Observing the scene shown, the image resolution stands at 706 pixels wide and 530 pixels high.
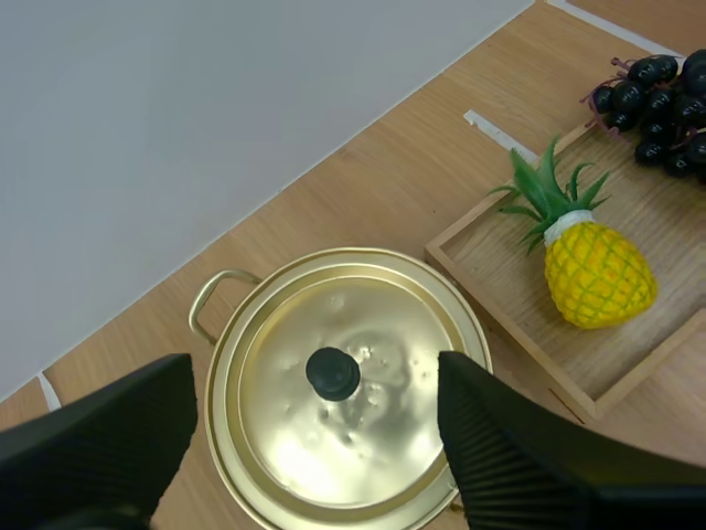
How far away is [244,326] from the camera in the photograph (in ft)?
0.910

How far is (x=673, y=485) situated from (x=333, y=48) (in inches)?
13.80

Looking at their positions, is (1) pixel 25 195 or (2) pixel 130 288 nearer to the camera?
(1) pixel 25 195

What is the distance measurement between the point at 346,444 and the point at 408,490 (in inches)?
1.55

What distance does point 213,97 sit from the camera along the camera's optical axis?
0.302m

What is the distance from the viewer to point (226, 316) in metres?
0.366

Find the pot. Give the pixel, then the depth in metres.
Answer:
(332, 257), 0.284 metres

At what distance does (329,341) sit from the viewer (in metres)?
0.260

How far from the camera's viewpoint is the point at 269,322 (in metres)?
0.278

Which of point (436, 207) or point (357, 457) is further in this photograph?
point (436, 207)

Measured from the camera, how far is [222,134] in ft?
1.076

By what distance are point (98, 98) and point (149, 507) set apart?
0.250 m

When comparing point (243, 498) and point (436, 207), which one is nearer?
point (243, 498)

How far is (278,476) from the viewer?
0.238 meters

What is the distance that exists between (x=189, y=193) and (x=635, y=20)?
17.58 inches

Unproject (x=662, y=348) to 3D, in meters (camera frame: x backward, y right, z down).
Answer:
(-0.265, 0.188, 0.053)

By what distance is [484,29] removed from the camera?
43.1 centimetres

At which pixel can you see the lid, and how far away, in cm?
[364, 432], 23.3 cm

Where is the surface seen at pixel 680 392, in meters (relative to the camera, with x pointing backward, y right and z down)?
(-0.274, 0.206, 0.083)
